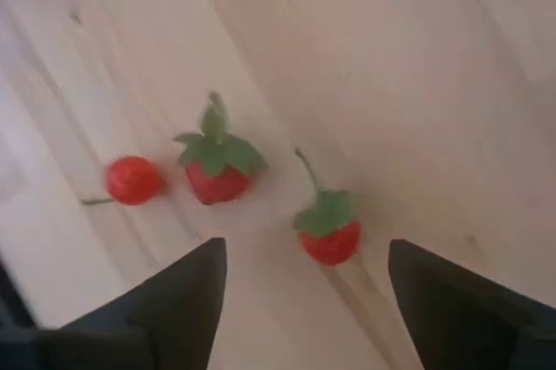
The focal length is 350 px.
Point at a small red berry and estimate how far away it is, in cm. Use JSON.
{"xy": [133, 179], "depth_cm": 16.3}
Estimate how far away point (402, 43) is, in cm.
14.7
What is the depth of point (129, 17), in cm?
17.3
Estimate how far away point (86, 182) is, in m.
0.190
